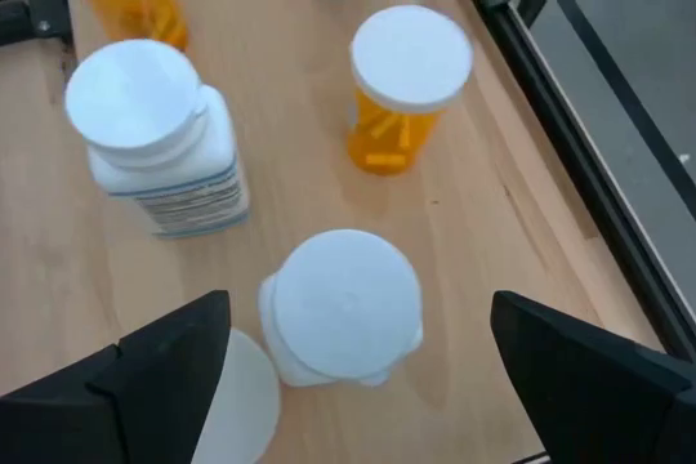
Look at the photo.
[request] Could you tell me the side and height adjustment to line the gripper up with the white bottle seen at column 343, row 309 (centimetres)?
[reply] 0.6 to the left and 0.1 down
